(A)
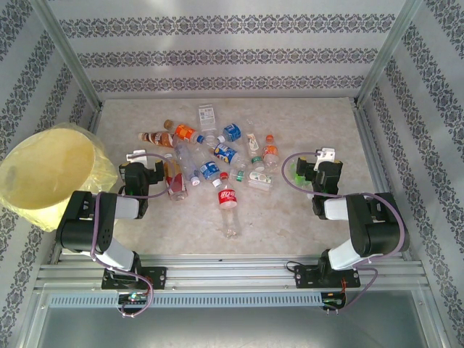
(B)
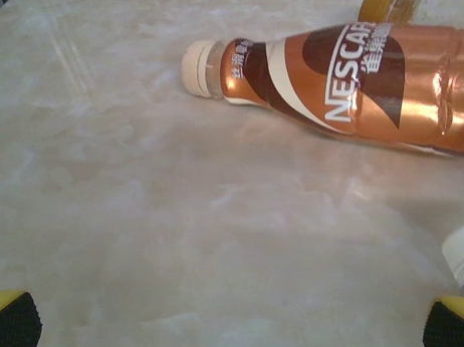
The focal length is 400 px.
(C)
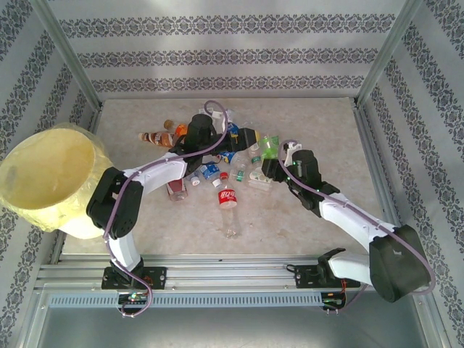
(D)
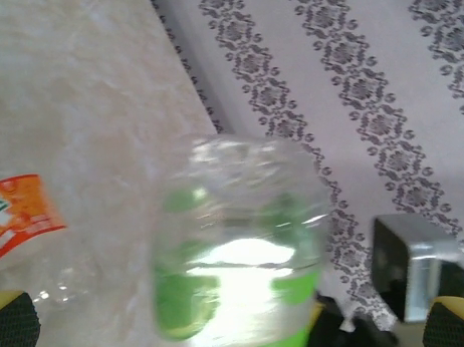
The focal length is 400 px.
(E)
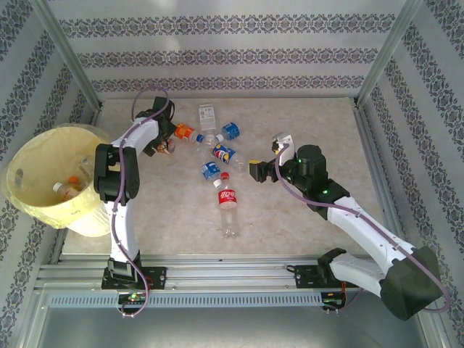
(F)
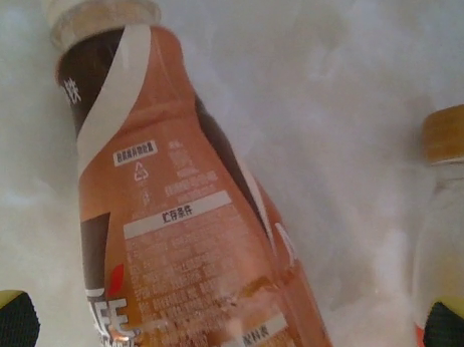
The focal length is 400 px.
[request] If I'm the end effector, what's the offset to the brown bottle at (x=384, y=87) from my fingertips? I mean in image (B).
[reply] 64mm to the right; 31mm up; 92mm forward
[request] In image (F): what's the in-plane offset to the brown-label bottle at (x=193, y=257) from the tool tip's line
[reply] 8mm to the left; 16mm up
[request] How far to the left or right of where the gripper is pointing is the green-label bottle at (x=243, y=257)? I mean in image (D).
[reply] 4mm to the right
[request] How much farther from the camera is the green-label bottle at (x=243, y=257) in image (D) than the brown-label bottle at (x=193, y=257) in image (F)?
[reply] 33mm
